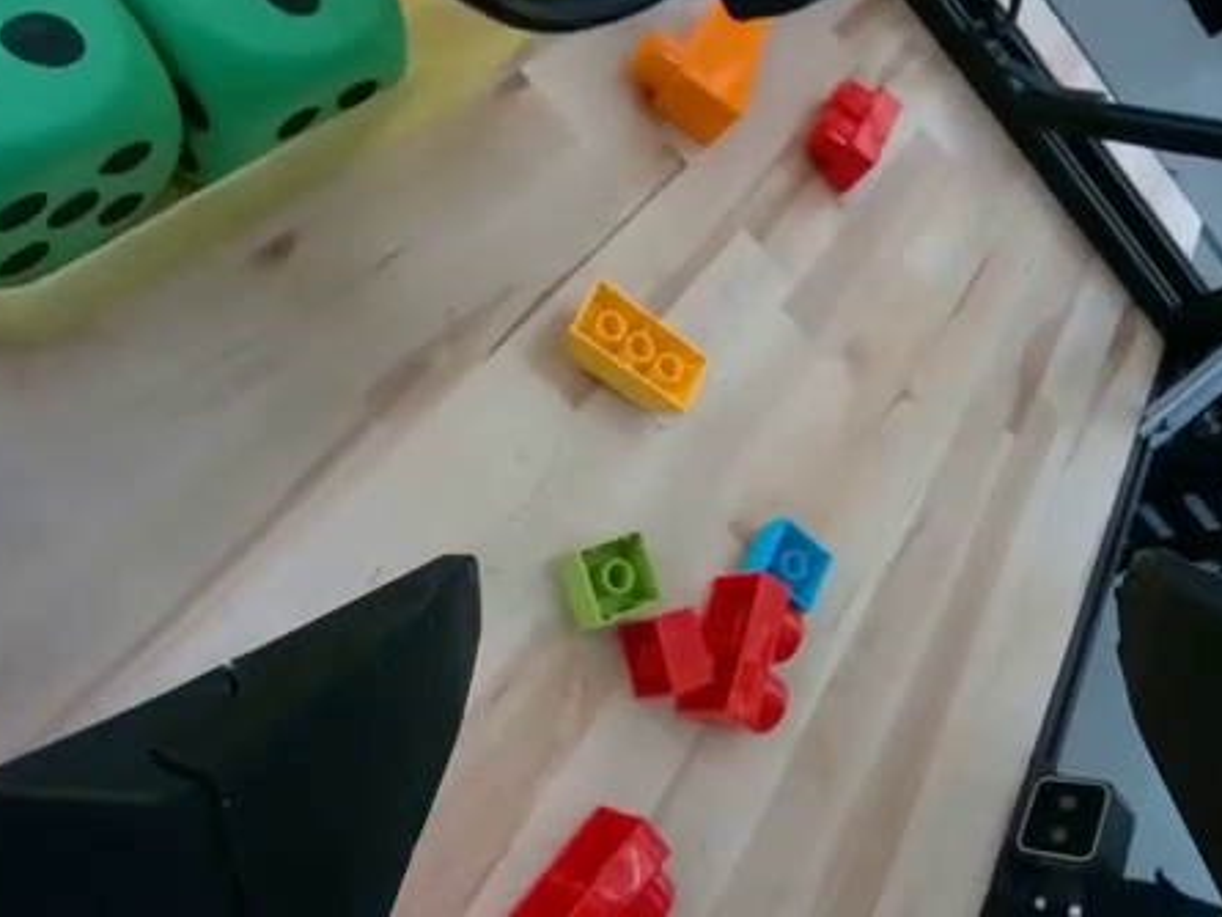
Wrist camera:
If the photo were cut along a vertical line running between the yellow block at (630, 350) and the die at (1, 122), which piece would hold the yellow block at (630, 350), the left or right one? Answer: right
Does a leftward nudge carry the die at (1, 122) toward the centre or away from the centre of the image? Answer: away from the centre
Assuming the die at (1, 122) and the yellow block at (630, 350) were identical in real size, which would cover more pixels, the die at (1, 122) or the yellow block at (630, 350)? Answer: the die
